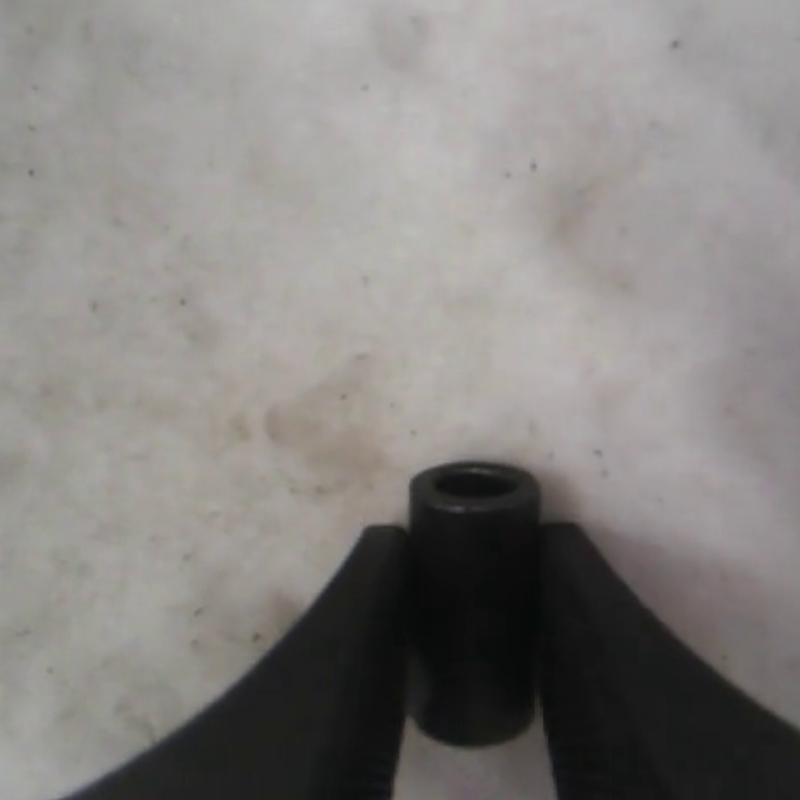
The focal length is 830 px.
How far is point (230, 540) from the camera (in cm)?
13.3
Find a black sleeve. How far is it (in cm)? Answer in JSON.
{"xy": [475, 631], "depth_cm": 10.6}
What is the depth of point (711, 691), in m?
0.08
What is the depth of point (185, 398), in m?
0.13
